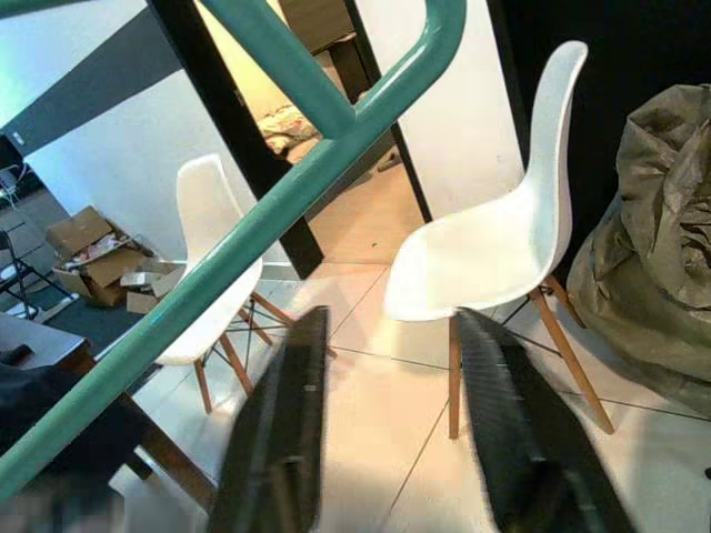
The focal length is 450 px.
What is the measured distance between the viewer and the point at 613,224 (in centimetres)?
89.0

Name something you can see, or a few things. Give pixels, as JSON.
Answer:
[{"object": "teal bar", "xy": [257, 221]}]

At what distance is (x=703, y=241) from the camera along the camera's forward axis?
722 mm

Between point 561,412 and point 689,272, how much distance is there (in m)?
0.83

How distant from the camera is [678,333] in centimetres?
79.2

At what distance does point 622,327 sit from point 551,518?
96.9cm

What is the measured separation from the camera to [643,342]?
84.8 centimetres

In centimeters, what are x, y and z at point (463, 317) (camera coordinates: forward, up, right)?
(10.5, -1.3, 2.5)

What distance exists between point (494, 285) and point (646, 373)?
0.37m

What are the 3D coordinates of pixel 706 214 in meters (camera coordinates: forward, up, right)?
(0.719, 0.075, 0.563)

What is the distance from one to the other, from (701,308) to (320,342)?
2.794 ft

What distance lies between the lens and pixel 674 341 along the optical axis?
2.630ft

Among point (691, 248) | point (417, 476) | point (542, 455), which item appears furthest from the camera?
point (417, 476)

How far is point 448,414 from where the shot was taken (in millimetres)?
1093

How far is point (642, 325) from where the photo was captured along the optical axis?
0.86 m

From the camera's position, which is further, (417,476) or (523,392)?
(417,476)

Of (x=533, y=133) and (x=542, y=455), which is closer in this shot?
(x=542, y=455)

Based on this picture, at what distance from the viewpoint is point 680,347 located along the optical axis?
794 mm
